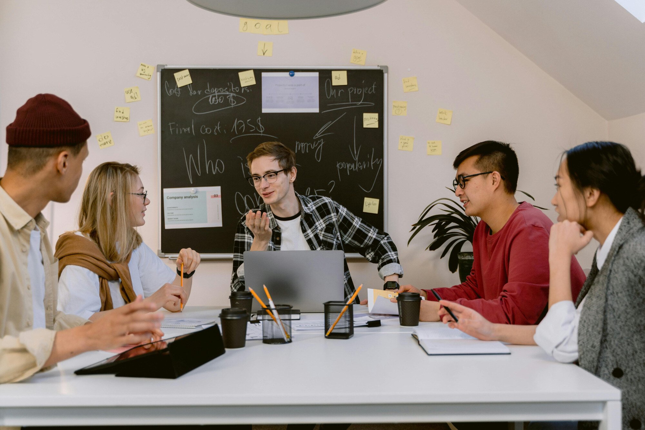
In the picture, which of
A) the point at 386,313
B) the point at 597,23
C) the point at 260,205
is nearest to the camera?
the point at 386,313

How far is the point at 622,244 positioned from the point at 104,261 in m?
1.76

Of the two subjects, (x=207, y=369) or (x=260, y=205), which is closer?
(x=207, y=369)

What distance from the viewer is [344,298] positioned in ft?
7.60

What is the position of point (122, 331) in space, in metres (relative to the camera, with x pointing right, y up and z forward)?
(-0.43, -0.25, 1.01)

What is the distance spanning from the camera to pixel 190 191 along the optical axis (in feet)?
9.84

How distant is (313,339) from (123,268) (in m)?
1.01

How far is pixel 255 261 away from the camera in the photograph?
1732 millimetres

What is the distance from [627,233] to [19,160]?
144 cm

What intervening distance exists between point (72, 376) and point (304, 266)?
34.0 inches

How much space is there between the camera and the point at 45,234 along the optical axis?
129 cm

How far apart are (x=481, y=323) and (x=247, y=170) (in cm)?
203

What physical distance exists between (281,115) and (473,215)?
1520mm

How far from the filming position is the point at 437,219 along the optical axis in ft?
9.20

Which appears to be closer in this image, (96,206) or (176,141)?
(96,206)

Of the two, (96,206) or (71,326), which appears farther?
(96,206)

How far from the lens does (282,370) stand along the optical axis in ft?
3.52

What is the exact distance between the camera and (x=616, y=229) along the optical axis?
1173 mm

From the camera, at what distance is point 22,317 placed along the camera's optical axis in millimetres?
1148

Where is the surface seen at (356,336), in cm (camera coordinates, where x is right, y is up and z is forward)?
(10, -37, 143)

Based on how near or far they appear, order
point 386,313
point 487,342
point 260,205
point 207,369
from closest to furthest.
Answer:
point 207,369 < point 487,342 < point 386,313 < point 260,205

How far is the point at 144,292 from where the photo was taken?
229cm

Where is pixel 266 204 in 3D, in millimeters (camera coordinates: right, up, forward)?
(-299, 59, 2568)
